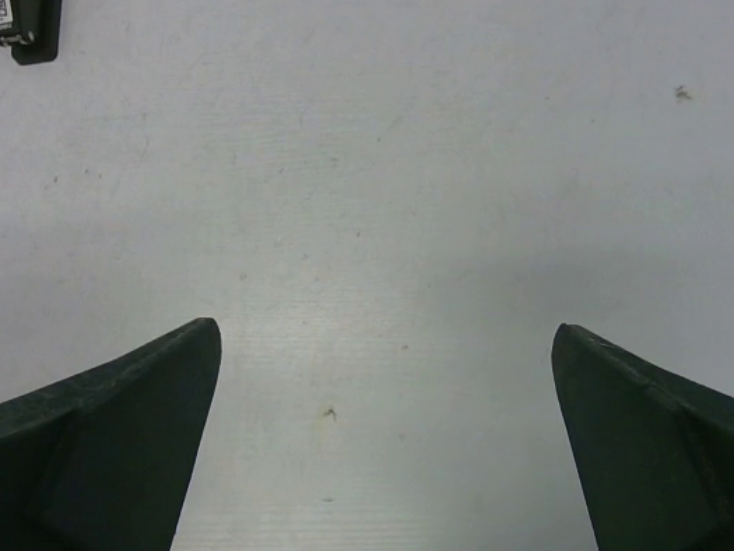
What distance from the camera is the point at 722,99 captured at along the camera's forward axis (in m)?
0.35

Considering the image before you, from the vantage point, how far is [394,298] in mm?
350

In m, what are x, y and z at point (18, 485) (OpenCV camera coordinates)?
(-0.044, 0.027, 0.073)

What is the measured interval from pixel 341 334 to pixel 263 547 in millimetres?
132

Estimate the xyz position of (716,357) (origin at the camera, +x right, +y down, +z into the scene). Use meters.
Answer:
(0.208, 0.049, 0.315)

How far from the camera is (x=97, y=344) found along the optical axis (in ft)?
1.21

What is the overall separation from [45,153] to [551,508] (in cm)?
41.9

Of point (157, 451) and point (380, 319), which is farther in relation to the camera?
point (380, 319)

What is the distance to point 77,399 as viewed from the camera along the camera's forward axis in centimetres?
9.2

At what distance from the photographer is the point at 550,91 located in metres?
0.37

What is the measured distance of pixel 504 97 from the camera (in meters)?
0.37

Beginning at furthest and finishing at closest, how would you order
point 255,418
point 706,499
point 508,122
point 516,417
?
point 508,122 > point 255,418 > point 516,417 > point 706,499

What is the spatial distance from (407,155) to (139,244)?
193mm

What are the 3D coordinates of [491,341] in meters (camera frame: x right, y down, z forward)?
(0.076, 0.041, 0.335)

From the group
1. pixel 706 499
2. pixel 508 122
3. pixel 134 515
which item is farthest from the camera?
pixel 508 122

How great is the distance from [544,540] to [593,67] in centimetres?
30.5

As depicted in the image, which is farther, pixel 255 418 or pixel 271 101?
pixel 271 101

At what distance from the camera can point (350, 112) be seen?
1.263 ft

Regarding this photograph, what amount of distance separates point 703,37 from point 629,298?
0.645 feet

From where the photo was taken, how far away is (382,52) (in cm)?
39.3

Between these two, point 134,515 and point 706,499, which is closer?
point 706,499

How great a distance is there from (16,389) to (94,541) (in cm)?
33.6

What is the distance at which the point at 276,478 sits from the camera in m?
0.33
